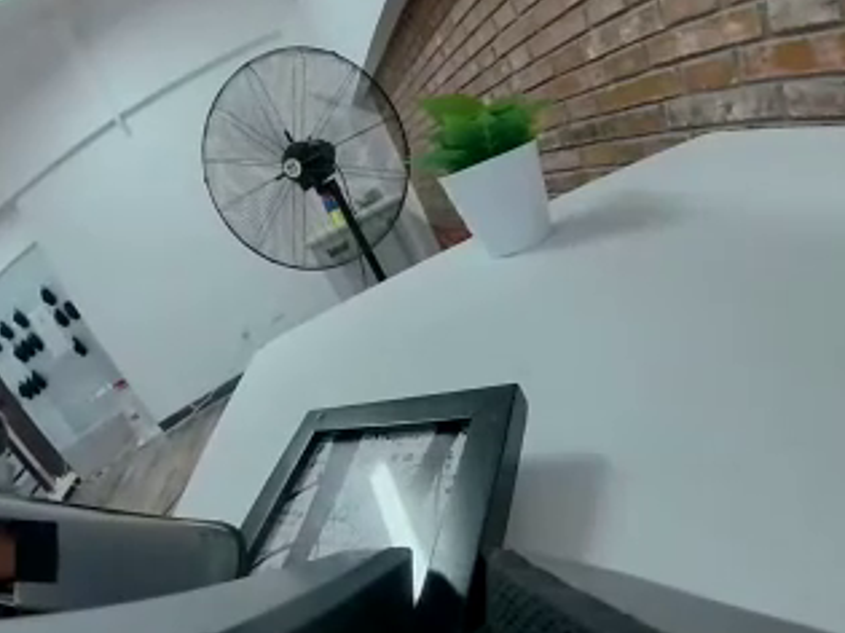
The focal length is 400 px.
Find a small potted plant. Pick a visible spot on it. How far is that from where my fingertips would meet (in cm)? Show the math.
Where the fingertips would meet: at (419, 550), depth: about 10.7 cm
Small potted plant: at (484, 154), depth: about 36.3 cm
Forward = object depth - fingertip depth = 36.3 - 10.7 = 25.6 cm
Right of the fingertips: about 4.5 cm
Down from the fingertips: about -24.9 cm
Total distance = sqrt(forward^2 + right^2 + down^2) = sqrt(25.6^2 + 4.5^2 + (-24.9)^2) = 36.0 cm
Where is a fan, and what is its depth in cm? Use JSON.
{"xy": [293, 207], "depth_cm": 138.6}
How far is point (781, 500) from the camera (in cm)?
10.2
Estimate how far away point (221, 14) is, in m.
2.071
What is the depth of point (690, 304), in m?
0.207
